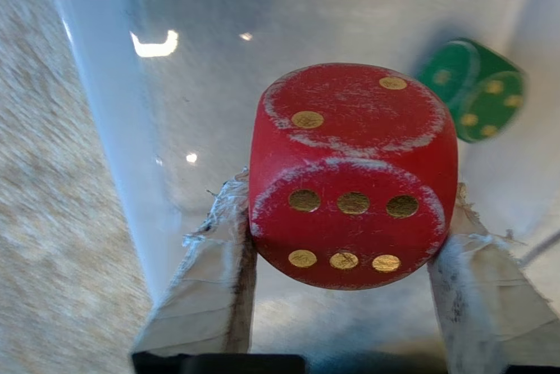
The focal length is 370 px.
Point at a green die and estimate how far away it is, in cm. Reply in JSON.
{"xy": [471, 76], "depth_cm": 20.3}
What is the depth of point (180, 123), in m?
0.210
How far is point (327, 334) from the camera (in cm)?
41.3
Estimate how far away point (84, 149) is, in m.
0.201
